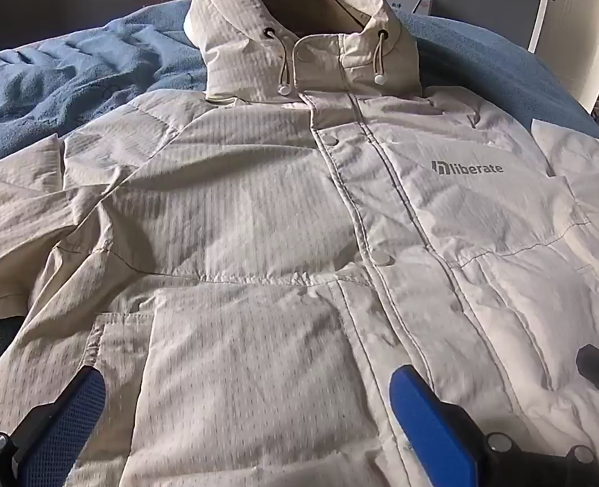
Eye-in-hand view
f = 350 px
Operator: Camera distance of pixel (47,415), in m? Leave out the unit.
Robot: 0.065
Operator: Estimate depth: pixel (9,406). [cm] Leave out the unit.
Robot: 11.0
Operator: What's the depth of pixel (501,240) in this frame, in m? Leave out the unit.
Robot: 0.240
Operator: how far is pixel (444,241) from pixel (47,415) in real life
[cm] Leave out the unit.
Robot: 25.1
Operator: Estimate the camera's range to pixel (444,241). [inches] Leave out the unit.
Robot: 9.5
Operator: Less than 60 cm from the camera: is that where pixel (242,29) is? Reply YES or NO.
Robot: YES.
